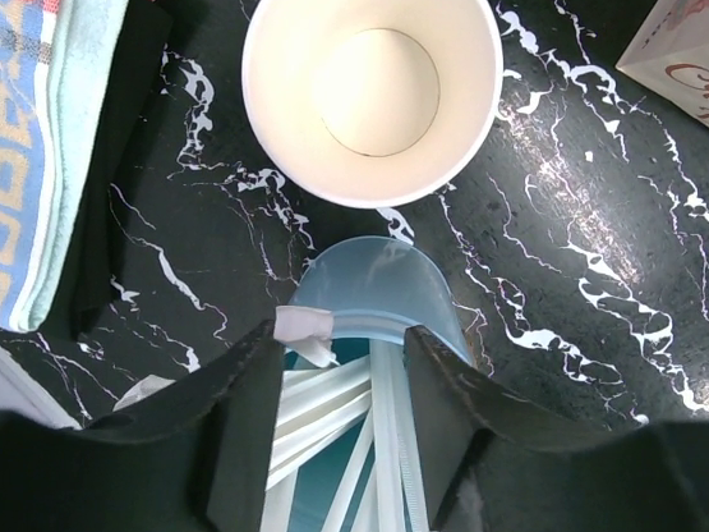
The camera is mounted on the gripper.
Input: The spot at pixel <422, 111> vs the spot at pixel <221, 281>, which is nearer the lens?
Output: The spot at pixel <422, 111> is closest.
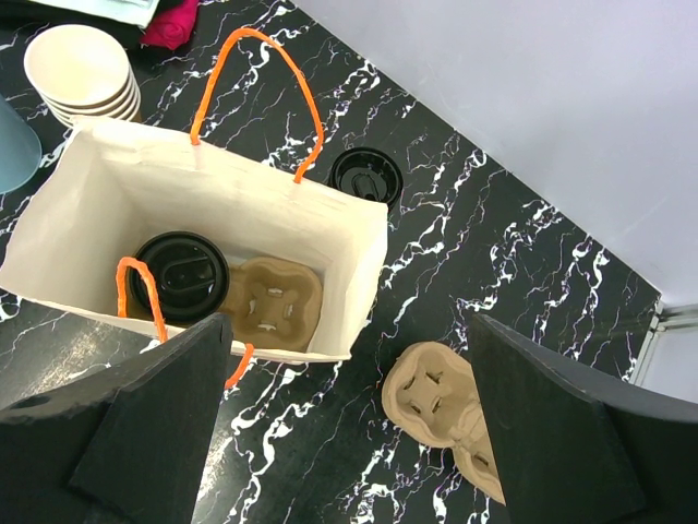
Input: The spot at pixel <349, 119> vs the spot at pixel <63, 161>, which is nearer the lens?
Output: The spot at pixel <63, 161> is closest.
